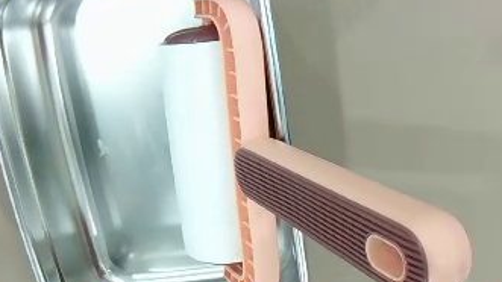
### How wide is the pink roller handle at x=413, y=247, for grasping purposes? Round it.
2 cm

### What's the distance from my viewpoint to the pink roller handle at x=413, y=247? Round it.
14 cm

